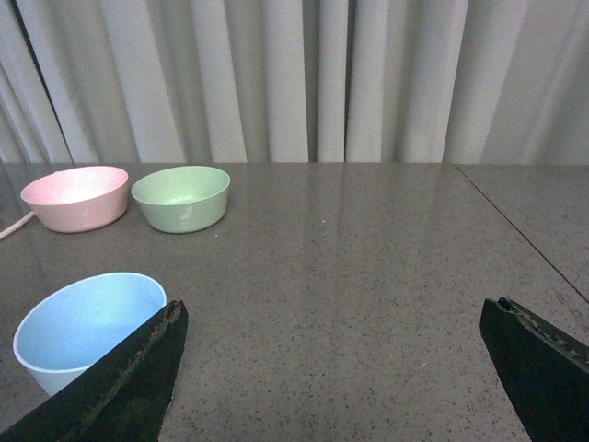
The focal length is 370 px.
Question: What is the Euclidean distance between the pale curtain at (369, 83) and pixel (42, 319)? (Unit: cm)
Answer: 53.0

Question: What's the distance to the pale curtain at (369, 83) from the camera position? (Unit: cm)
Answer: 57.7

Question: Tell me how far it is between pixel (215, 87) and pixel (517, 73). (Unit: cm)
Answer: 48.6

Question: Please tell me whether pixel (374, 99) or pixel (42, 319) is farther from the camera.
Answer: pixel (374, 99)

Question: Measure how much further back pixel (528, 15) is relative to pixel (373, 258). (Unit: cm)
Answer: 14.1

